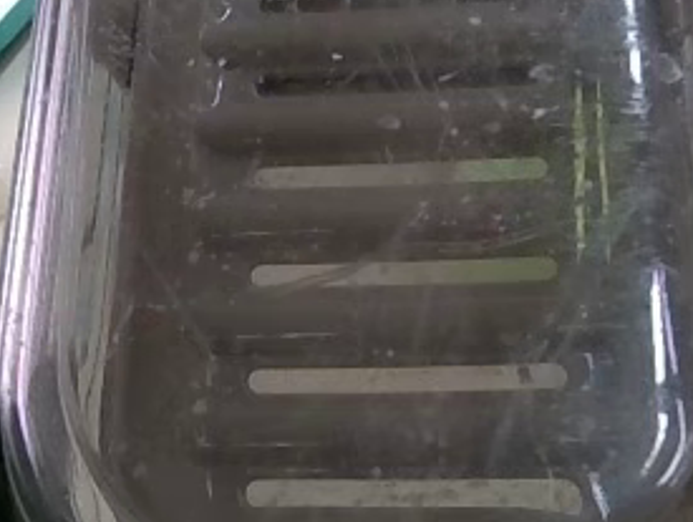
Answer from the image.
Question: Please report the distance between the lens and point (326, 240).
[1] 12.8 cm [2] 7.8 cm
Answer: [2] 7.8 cm

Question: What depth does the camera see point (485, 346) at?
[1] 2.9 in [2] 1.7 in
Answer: [1] 2.9 in

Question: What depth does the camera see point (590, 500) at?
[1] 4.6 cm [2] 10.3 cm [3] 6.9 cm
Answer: [3] 6.9 cm

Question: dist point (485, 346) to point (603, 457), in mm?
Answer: 12 mm

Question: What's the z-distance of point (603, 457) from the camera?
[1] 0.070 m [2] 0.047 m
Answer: [1] 0.070 m

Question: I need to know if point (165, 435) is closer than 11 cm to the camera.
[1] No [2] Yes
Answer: [2] Yes

